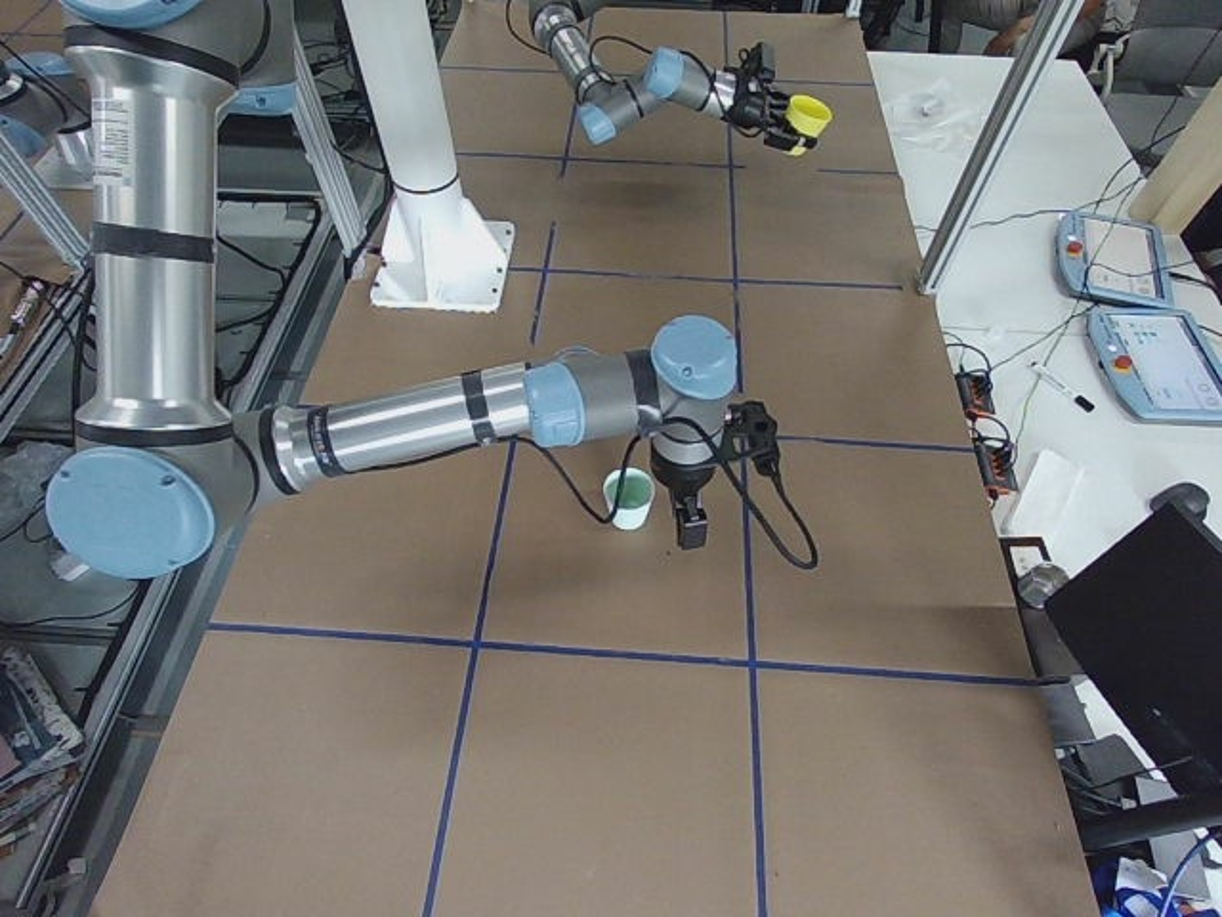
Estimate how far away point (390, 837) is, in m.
0.885
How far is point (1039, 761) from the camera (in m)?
0.934
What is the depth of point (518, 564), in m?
1.097
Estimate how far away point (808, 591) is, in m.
1.074
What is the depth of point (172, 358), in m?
0.573
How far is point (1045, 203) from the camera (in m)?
1.791
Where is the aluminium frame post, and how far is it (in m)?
(1049, 37), 1.012 m
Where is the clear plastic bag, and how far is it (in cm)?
(932, 117), 195.3 cm
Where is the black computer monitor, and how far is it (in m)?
(1142, 625), 0.829 m
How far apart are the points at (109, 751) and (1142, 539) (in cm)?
214.7
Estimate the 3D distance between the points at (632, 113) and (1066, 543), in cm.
109.8
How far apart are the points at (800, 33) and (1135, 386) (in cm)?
138.6
